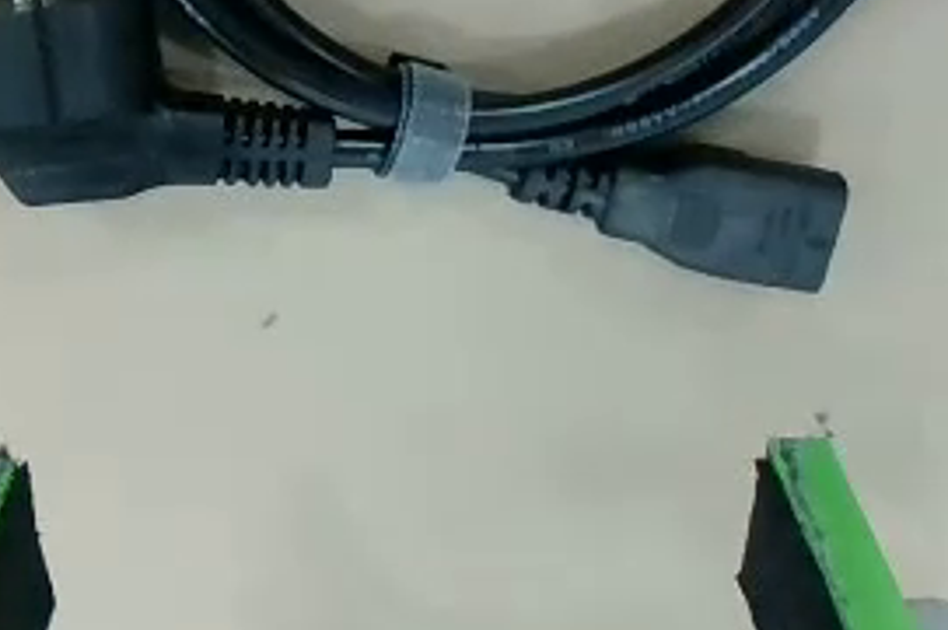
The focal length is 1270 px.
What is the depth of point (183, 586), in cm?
26.7
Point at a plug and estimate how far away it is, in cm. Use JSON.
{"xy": [54, 89], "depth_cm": 19.0}
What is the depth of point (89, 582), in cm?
26.5
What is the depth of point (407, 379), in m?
0.249
